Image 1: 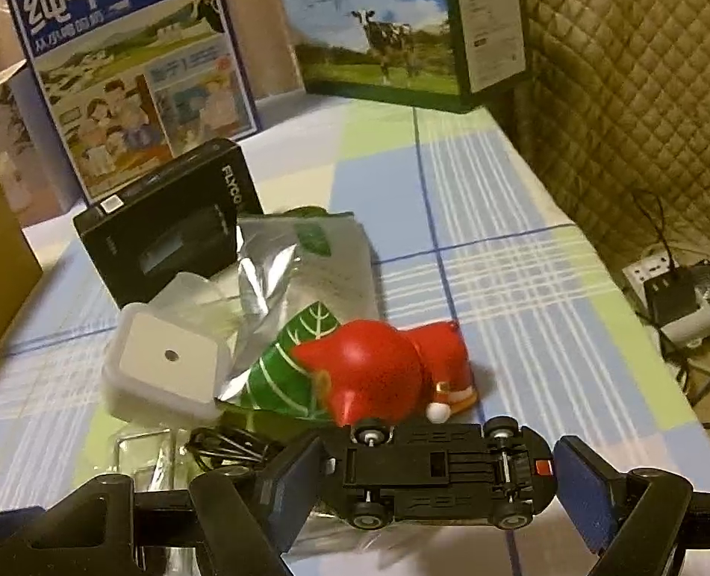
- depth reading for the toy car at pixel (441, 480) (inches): 4.9
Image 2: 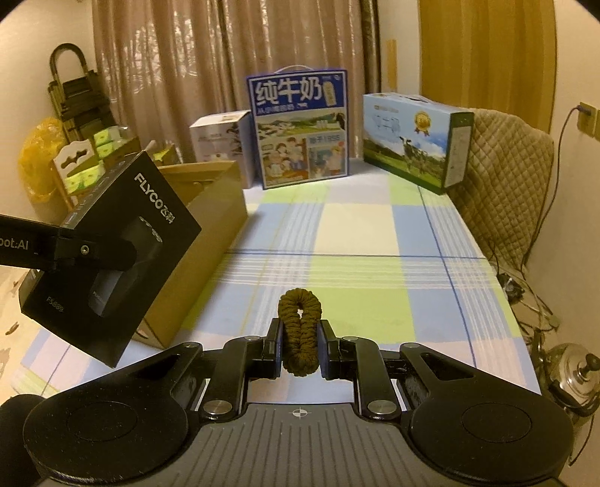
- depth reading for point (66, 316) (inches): 4.8
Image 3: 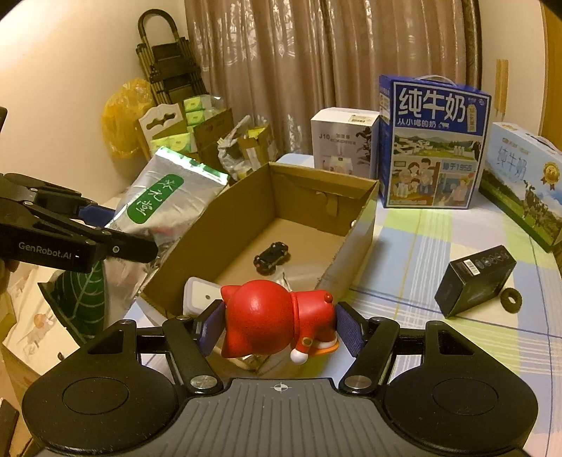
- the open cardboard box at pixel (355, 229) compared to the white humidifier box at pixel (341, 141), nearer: open cardboard box
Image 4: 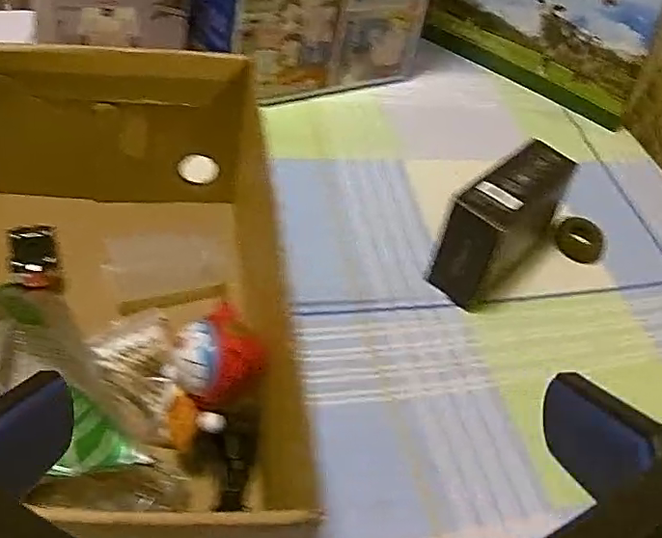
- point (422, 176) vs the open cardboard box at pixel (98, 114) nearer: open cardboard box at pixel (98, 114)
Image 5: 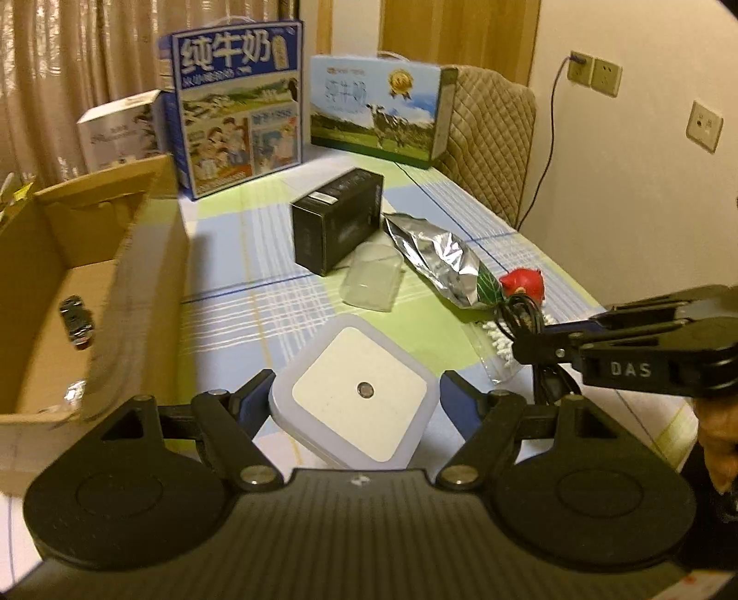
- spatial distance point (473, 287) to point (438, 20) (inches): 28.1
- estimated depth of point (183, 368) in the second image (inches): 2.8
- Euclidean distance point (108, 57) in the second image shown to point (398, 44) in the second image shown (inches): 75.8
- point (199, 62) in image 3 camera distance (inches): 63.3
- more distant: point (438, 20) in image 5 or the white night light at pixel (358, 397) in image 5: point (438, 20) in image 5
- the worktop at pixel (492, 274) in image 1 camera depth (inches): 12.7
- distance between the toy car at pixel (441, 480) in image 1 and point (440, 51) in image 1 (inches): 18.7
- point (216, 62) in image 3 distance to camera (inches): 61.1
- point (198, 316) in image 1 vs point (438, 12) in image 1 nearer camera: point (198, 316) in image 1
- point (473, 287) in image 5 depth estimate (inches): 12.9
